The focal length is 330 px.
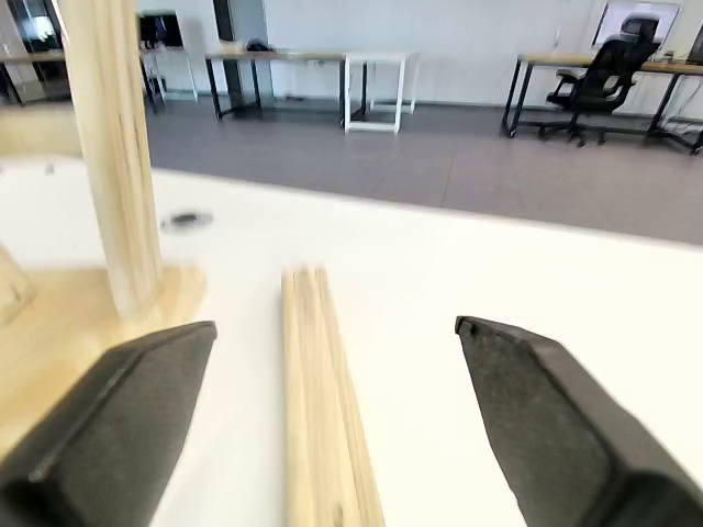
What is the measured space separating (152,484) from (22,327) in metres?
0.255

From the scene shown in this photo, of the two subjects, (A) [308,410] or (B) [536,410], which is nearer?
(B) [536,410]

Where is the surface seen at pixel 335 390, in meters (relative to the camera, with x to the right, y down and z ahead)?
(-0.007, 0.057, 0.182)

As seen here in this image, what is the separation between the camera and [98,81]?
156 mm

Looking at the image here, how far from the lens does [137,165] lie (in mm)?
190

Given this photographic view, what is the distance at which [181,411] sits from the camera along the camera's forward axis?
8.1 centimetres

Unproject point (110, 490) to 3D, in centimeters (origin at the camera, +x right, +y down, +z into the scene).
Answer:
(-4.1, 3.5, 5.6)

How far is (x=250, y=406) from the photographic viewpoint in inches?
7.47

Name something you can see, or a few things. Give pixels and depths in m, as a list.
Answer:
- loose leg (319, 406): 0.176 m

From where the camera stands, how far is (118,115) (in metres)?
0.169

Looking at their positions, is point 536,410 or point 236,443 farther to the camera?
point 236,443

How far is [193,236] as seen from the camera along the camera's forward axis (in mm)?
336

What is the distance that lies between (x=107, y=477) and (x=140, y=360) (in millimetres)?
20

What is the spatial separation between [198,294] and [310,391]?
13.8 centimetres

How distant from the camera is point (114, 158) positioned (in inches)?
6.94

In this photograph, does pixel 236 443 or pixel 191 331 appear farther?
pixel 236 443

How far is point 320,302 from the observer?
0.770 ft
